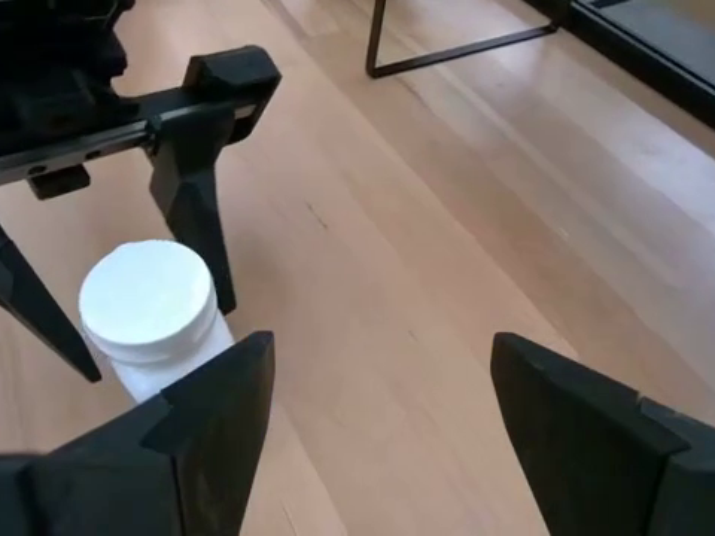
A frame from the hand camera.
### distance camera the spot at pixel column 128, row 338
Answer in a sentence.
Its depth is about 13.6 cm.

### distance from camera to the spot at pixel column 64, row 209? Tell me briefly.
Roughly 26.7 cm.

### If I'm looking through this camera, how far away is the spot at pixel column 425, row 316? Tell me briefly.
Approximately 25.1 cm.

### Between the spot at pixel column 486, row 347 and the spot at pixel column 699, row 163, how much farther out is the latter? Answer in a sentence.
It's 10.5 cm farther away.

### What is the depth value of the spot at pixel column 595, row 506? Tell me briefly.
About 7.3 cm.

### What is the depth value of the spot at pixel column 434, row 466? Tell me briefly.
Looks like 20.7 cm.

